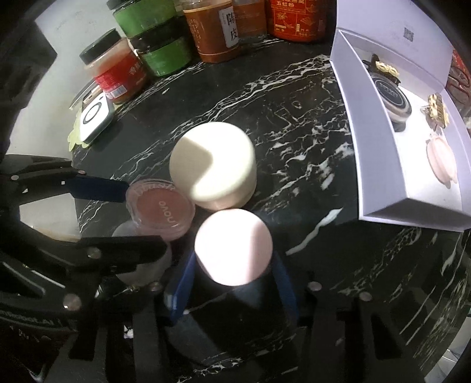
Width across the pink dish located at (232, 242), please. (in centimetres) 4.9 centimeters
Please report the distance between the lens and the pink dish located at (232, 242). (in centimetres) 11.2 centimeters
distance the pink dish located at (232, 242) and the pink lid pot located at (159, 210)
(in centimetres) 5.4 centimeters
